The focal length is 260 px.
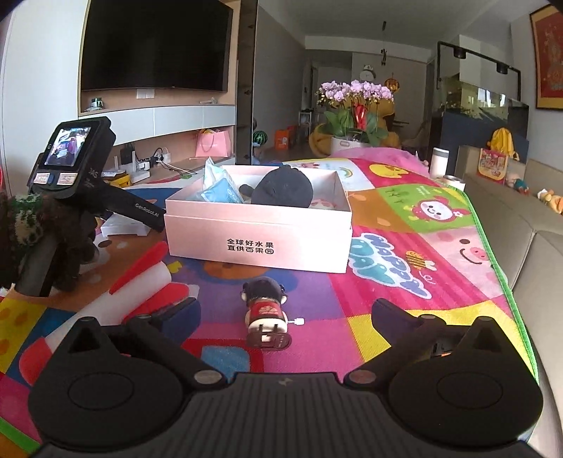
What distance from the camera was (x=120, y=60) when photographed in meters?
1.043

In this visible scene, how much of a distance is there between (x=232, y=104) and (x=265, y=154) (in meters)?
1.349

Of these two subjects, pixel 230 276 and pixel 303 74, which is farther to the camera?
pixel 303 74

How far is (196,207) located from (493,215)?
1566 mm

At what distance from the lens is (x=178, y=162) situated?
2.007 metres

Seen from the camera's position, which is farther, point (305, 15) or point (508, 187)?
point (305, 15)

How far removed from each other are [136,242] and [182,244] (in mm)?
95

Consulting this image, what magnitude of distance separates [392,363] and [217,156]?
2438 mm

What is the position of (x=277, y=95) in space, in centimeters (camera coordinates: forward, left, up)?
(397.4, 13.2, 238.9)

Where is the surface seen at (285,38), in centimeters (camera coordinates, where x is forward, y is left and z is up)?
(357.1, 0.2, 341.8)

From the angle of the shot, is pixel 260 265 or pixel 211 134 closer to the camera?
pixel 260 265

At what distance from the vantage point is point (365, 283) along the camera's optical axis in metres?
0.253

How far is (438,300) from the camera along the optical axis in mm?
241

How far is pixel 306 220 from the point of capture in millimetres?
246

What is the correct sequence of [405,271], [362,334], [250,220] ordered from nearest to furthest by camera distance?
[362,334]
[250,220]
[405,271]

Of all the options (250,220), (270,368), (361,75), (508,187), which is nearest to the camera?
(270,368)

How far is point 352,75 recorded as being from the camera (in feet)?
15.599

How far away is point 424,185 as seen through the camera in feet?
1.829

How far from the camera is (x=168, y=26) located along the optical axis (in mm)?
1249

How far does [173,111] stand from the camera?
59.89 inches

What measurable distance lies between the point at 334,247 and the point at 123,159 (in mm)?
1792

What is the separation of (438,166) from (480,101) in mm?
1968

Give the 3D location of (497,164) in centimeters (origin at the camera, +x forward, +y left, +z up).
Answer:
(136.9, -152.1, 52.5)
